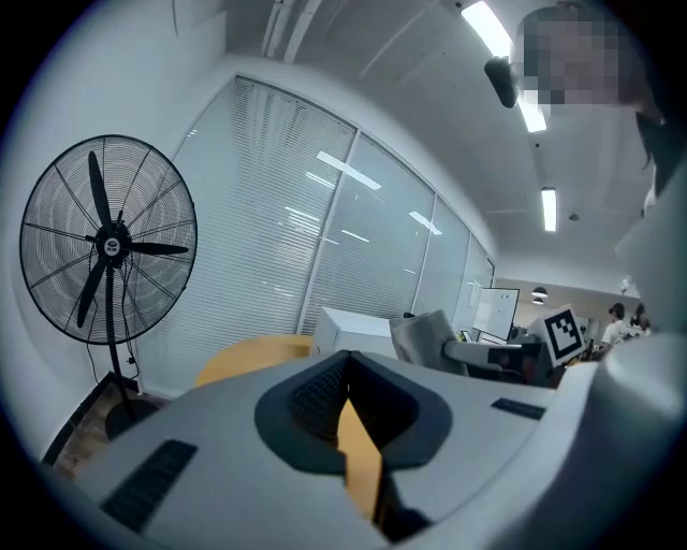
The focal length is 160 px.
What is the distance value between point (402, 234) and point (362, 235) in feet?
1.45

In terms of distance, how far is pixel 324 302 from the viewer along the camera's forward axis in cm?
112.5

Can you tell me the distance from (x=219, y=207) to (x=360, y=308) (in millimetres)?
1186

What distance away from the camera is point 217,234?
0.77m

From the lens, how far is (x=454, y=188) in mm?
1856

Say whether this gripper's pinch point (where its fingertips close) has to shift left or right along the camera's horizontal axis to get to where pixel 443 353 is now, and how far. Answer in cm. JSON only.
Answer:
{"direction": "right", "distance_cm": 13.6}

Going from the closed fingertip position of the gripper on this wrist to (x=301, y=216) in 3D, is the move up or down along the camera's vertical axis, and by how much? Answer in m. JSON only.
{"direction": "up", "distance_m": 0.428}

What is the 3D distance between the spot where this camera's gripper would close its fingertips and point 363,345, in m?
0.43

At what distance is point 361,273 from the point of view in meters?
1.25

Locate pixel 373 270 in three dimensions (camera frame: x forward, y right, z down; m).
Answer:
(1.298, 0.227, -0.034)

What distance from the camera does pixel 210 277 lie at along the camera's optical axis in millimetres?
776

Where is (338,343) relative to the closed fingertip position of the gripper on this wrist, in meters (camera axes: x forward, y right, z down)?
(0.358, -0.027, 0.155)

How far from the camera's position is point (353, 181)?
1141 mm

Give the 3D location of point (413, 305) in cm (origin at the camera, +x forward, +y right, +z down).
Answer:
(159.7, 71.6, 32.6)

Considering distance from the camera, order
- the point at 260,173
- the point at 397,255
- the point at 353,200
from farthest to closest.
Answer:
1. the point at 397,255
2. the point at 353,200
3. the point at 260,173

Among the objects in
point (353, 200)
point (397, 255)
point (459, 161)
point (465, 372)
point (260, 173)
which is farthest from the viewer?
point (459, 161)

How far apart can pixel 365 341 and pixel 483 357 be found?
376 millimetres

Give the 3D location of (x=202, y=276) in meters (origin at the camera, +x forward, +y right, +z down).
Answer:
(0.751, -0.815, 0.013)

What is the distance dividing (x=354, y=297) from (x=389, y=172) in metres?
1.15

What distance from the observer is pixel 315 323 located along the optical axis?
1101 millimetres

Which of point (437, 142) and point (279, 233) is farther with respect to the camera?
point (437, 142)

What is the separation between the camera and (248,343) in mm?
677

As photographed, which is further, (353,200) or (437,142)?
(437,142)

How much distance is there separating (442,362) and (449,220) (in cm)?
215.4

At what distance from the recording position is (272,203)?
0.90 m

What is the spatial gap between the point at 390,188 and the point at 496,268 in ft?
12.10
